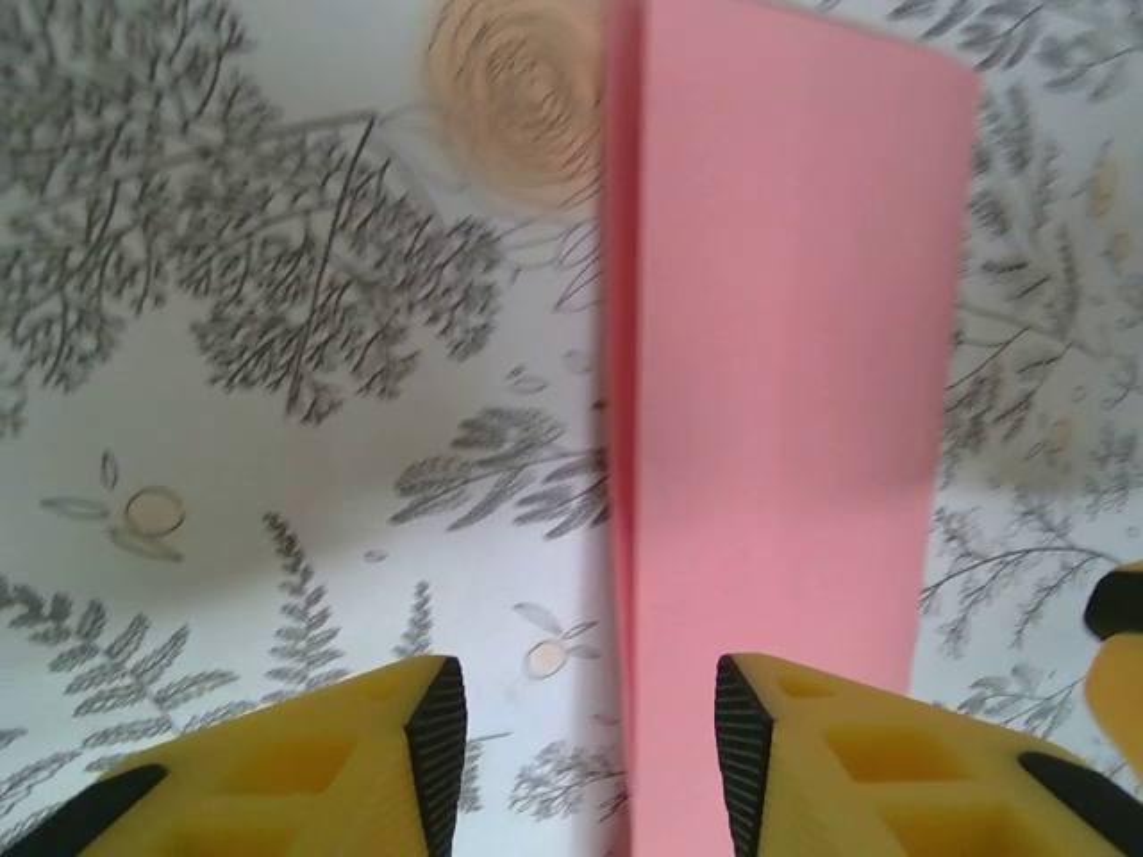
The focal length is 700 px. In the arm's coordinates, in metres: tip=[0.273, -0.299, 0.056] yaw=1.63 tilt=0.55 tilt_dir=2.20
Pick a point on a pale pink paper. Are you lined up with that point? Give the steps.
Pale pink paper: pixel (808, 141)
Spot straight below the gripper: (492, 586)
Error right in the picture ~ 0.070 m
Error up in the picture ~ 0.083 m
Picture right, in the arm's axes = (cos(yaw), sin(yaw)) = (cos(1.63), sin(1.63)) = (-0.059, 0.998)
Picture up, in the arm's axes = (-sin(yaw), cos(yaw)) = (-0.998, -0.059)
Move = error right * picture right + error up * picture up = 0.070 * (-0.059, 0.998) + 0.083 * (-0.998, -0.059) = (-0.087, 0.065) m
Goal = tip + move = (0.273, -0.299) + (-0.087, 0.065) = (0.186, -0.234) m
Distance to move = sqrt((-0.087)**2 + 0.065**2) = 0.109 m
Lined up (within 0.02 m)? 0.109 >= 0.02, so no
